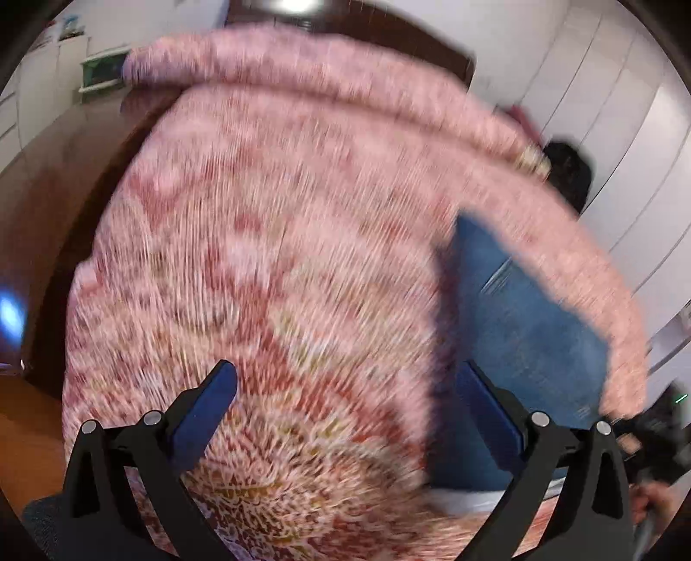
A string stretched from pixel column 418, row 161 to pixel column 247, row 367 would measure 42.5 centimetres.
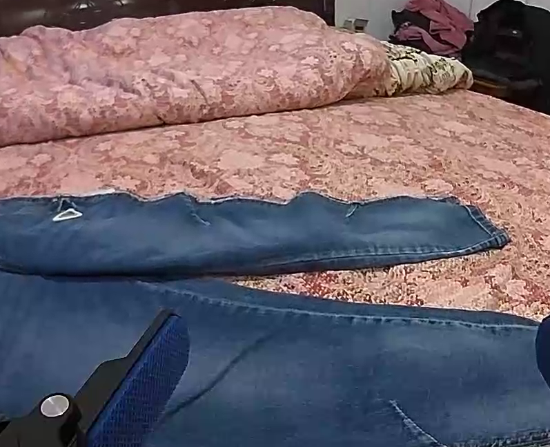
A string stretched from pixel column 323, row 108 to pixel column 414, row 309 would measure 83.3 centimetres.
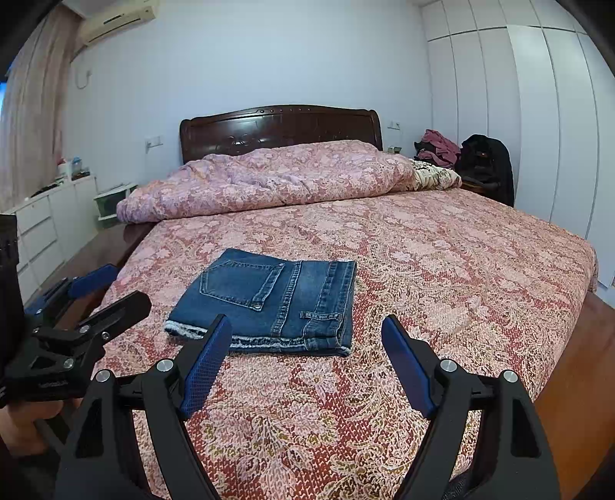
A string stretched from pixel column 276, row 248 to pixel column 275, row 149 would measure 125.7 centimetres.
